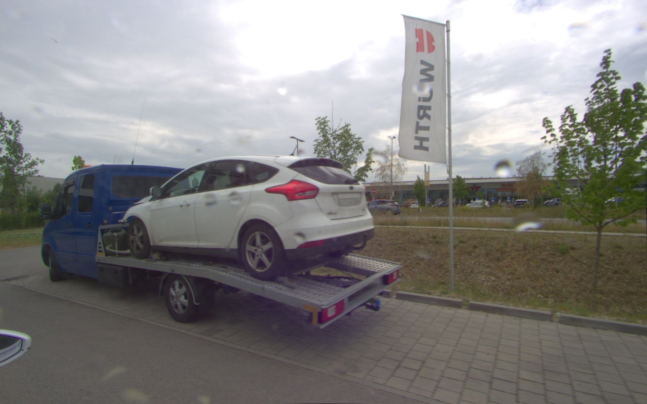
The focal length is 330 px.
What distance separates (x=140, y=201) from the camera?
6.29 m

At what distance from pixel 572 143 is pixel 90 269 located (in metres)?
10.3

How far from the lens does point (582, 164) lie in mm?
7544

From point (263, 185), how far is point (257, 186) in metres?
0.09

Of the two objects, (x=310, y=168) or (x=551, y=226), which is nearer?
(x=310, y=168)

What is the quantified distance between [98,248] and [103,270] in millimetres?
454

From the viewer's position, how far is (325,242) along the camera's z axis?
3.50m

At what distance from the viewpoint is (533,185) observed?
3327cm

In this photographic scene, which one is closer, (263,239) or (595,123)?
(263,239)

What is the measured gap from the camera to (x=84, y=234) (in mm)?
6021

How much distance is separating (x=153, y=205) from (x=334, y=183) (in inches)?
117

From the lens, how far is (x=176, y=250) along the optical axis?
4633mm

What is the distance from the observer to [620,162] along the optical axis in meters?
6.87

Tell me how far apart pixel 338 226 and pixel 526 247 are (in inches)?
374

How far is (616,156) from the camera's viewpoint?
22.8ft

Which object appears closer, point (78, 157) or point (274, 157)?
point (274, 157)

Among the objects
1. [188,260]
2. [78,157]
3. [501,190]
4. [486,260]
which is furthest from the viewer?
[501,190]

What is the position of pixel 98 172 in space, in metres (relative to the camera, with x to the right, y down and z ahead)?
(-3.99, -0.61, 5.86)

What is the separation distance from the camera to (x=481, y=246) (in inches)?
451

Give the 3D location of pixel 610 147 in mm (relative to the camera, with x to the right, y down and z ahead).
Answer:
(6318, -1295, 7303)

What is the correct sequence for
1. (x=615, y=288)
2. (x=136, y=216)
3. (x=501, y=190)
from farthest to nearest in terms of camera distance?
(x=501, y=190)
(x=615, y=288)
(x=136, y=216)

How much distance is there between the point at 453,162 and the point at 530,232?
4.88m

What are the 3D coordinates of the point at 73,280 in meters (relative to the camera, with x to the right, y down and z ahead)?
(-5.16, 1.45, 6.84)
